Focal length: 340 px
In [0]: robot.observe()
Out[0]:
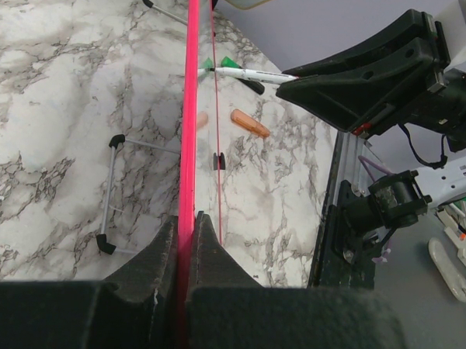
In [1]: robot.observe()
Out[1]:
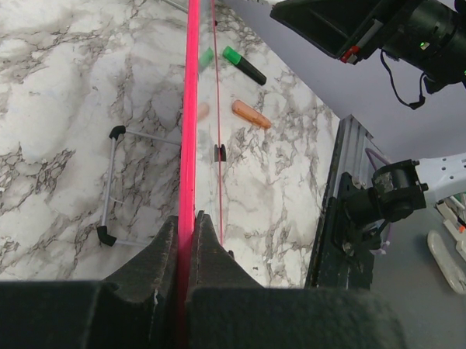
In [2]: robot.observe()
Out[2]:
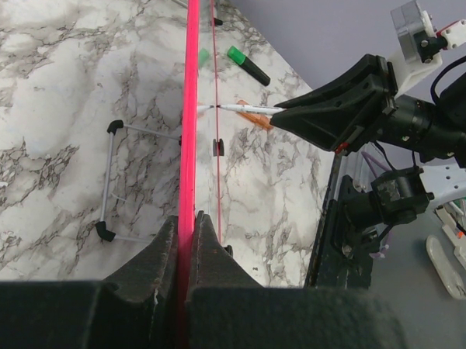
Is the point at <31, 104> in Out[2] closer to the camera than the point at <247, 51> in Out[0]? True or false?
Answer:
True.
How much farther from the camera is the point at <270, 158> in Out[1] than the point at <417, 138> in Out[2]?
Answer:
8.6 inches.
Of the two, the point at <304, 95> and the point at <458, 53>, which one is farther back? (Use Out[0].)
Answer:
The point at <304, 95>.
